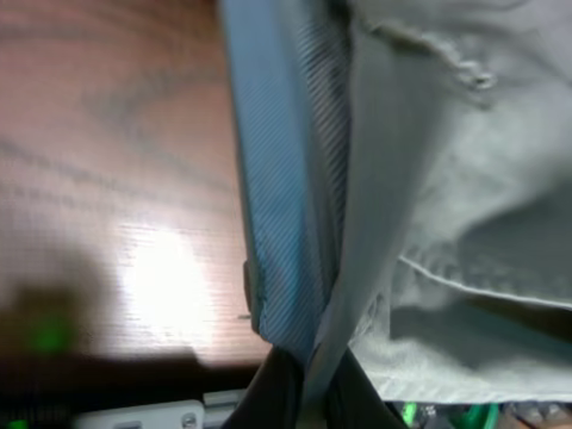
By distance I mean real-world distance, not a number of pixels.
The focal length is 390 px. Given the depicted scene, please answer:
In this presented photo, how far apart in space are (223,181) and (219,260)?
51mm

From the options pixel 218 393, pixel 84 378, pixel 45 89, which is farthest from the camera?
pixel 218 393

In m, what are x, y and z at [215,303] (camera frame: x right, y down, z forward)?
(-0.046, 0.058, 0.256)

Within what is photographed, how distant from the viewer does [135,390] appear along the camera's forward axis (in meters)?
0.261

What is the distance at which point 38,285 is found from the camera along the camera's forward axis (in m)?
0.218

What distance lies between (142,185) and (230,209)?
0.051 metres

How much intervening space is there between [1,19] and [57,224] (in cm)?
9.6

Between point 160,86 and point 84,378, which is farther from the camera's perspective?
point 84,378

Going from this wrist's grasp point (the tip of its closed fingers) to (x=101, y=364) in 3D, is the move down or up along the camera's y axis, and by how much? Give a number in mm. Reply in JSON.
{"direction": "down", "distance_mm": 59}

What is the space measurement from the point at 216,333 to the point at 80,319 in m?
0.082

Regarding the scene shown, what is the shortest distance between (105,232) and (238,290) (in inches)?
3.49

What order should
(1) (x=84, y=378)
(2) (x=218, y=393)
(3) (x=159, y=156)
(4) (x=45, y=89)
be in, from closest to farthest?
(4) (x=45, y=89)
(3) (x=159, y=156)
(1) (x=84, y=378)
(2) (x=218, y=393)

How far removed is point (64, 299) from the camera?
22.5 centimetres

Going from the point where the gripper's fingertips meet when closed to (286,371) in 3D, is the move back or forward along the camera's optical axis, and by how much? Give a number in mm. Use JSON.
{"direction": "back", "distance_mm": 24}

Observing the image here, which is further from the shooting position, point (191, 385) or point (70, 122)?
point (191, 385)

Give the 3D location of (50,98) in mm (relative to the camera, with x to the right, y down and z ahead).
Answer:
(-111, -55, 188)

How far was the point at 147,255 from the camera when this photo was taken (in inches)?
9.08

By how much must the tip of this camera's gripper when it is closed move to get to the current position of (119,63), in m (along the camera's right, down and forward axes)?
(-0.085, -0.107, 0.097)

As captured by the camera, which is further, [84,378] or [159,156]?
[84,378]

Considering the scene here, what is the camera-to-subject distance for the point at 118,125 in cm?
20.1

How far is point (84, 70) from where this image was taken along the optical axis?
18.8 cm

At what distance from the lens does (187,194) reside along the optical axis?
0.225 meters

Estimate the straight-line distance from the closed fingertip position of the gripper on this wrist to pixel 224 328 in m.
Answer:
0.182

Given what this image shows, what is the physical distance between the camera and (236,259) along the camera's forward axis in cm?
25.0

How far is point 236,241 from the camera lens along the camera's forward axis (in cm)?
24.5

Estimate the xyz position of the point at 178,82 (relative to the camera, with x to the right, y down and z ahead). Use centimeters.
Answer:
(-5.5, -6.8, 20.3)

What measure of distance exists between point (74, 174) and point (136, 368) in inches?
5.19
